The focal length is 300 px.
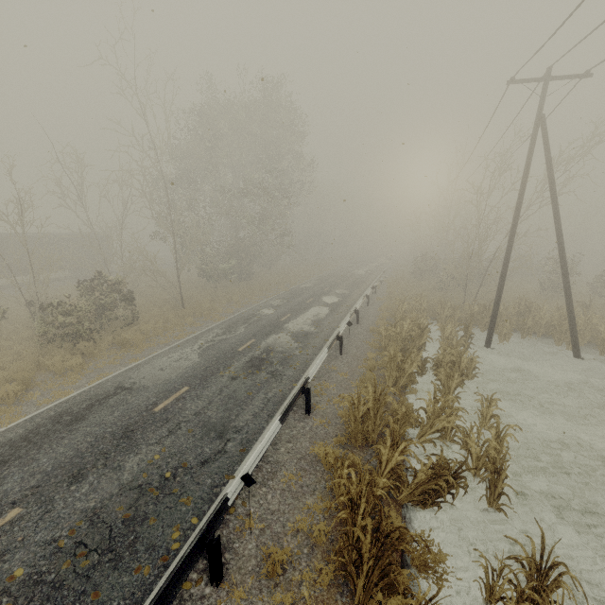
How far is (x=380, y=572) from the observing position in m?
4.48

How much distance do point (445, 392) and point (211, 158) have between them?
24.3 meters

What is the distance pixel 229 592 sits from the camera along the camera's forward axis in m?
4.91

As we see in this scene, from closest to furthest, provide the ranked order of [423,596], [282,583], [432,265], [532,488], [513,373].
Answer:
1. [423,596]
2. [282,583]
3. [532,488]
4. [513,373]
5. [432,265]

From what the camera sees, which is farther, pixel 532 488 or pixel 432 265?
pixel 432 265

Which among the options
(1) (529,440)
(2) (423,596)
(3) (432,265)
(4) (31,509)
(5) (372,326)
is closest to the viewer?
(2) (423,596)

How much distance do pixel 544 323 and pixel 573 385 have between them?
225 inches

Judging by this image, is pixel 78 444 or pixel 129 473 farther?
pixel 78 444

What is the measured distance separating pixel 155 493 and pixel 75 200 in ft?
74.6

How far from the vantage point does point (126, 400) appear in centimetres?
995

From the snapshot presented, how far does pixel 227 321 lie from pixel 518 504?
15.6 meters

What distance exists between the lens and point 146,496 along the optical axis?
21.0 feet

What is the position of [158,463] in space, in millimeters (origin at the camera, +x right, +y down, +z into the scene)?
(-3464, 3873, 7270)

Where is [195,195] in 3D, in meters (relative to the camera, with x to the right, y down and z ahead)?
(-9.04, -9.04, 25.48)

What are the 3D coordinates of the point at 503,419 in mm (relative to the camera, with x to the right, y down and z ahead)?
(6801, 3953, 10242)

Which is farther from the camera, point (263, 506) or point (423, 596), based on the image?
point (263, 506)

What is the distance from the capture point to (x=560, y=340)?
15.7 m

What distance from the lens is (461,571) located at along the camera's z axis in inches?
226

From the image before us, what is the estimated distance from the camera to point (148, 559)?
5.22 metres

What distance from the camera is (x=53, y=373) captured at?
12414mm

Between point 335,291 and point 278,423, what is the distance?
20.5m

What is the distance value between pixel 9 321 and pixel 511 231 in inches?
1149
